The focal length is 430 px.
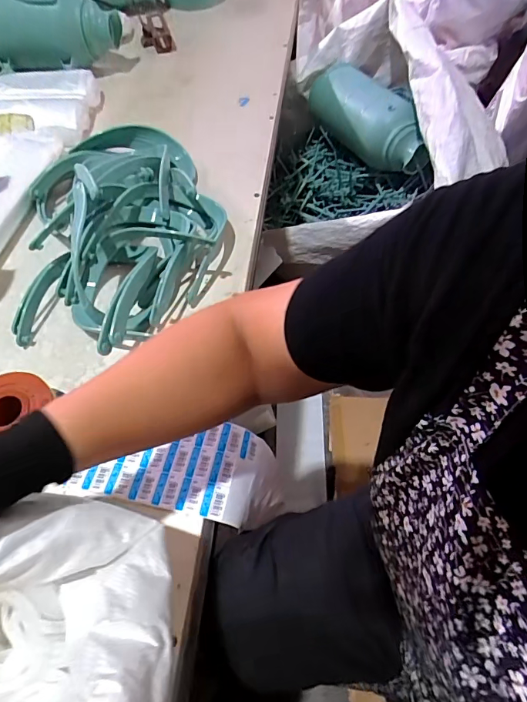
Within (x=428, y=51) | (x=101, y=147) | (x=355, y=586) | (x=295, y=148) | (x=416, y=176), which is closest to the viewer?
(x=355, y=586)

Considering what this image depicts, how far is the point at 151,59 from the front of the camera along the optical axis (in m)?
1.01

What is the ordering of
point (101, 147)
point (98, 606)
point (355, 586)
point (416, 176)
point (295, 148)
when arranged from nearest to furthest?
point (98, 606)
point (355, 586)
point (101, 147)
point (416, 176)
point (295, 148)

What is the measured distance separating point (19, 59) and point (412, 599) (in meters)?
1.19

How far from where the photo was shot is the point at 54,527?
317 millimetres

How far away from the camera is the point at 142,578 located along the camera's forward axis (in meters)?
0.32

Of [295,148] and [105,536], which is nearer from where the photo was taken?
[105,536]

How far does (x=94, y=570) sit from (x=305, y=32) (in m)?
1.84

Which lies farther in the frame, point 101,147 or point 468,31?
point 468,31

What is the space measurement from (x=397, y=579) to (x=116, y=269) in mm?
542

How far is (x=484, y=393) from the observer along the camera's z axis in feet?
0.75

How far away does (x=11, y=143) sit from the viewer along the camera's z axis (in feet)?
2.48

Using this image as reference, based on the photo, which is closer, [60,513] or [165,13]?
[60,513]

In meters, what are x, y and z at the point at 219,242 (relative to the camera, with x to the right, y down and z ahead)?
(-0.067, -0.166, 0.658)

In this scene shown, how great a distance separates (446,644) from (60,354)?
512 mm

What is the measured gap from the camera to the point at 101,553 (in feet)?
1.09

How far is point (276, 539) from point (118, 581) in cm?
18.4

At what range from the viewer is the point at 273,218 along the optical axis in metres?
1.11

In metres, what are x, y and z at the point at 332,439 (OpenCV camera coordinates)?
(0.155, 0.200, 0.974)

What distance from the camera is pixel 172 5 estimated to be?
1.14 meters

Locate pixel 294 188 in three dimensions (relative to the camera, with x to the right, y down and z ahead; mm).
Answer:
(80, -413, 1103)

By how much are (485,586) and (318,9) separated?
1878 mm

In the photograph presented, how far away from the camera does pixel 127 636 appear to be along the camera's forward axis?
29.2cm
